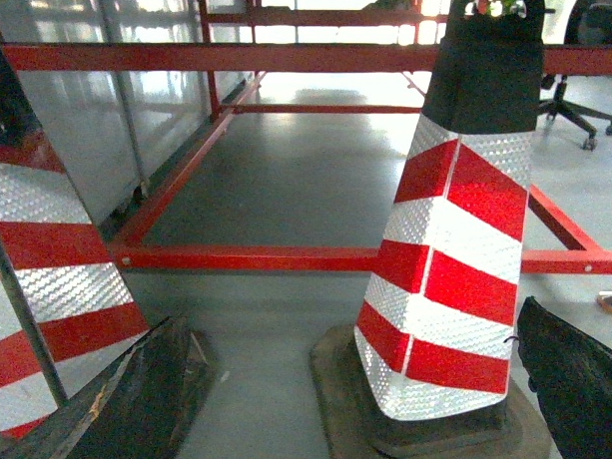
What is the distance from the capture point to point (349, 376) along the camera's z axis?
72.8 centimetres

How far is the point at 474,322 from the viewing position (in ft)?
1.741

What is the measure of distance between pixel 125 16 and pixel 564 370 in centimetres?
143.3

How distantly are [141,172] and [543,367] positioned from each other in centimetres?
141.7

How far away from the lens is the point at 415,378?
0.552 meters

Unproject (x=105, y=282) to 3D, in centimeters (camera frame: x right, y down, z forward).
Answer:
(-28.4, 7.6, 57.8)

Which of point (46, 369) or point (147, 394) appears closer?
point (147, 394)

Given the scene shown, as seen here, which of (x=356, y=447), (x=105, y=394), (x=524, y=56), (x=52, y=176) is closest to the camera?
(x=105, y=394)

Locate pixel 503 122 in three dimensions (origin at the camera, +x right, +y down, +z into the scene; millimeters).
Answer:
(213, -116, 430)

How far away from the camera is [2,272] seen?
1.477 ft

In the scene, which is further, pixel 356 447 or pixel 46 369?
pixel 356 447

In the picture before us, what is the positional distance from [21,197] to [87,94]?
2.316 ft

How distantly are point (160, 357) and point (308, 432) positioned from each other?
666mm

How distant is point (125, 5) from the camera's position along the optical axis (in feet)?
3.973

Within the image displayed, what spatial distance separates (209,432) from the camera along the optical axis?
672mm

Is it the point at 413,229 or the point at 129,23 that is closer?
the point at 413,229

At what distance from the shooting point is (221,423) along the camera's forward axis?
27.05 inches

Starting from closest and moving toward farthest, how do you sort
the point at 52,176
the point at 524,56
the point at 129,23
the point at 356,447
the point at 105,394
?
the point at 105,394 → the point at 524,56 → the point at 52,176 → the point at 356,447 → the point at 129,23

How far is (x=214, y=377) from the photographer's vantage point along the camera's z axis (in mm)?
770

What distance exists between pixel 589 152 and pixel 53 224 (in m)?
2.189

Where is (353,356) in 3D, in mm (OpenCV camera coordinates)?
(88, 235, 739)

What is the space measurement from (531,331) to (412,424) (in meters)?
0.585

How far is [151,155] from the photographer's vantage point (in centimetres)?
143.9
